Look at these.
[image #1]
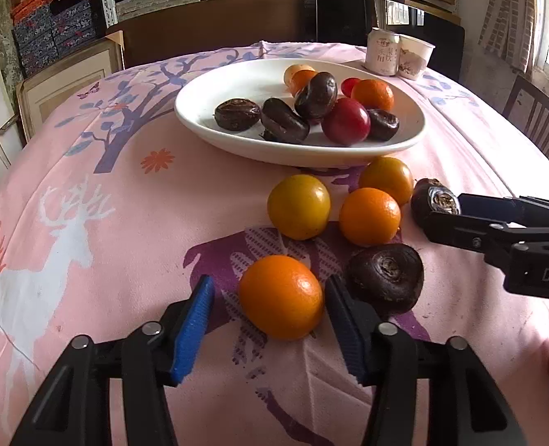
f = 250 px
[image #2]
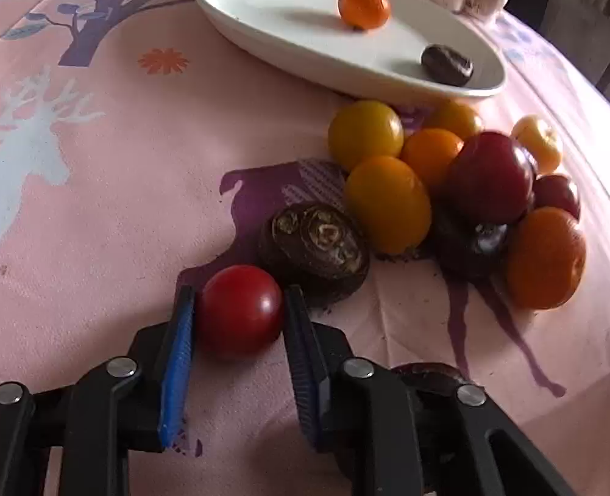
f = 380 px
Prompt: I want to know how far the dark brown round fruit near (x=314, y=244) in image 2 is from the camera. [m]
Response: I'd say 0.129 meters.

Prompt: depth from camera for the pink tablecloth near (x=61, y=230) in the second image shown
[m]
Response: Depth: 0.127 meters.

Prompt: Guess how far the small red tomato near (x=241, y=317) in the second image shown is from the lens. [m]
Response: It's 0.105 meters away.

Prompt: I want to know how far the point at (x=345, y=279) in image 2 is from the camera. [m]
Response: Depth: 0.128 meters.

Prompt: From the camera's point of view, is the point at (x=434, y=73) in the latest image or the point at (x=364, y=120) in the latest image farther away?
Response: The point at (x=434, y=73) in the latest image is further away.

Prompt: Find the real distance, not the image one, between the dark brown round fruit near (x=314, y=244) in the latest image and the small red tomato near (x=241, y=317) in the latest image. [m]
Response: About 0.038 meters, straight-line.

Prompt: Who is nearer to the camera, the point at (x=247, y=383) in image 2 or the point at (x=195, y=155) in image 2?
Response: The point at (x=247, y=383) in image 2 is nearer.

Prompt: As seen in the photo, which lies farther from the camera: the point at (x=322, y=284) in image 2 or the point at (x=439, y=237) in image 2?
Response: The point at (x=439, y=237) in image 2, by depth.

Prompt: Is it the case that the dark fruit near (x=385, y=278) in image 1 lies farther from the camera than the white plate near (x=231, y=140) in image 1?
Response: Nope.

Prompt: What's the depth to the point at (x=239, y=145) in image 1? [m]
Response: 0.157 meters or so.

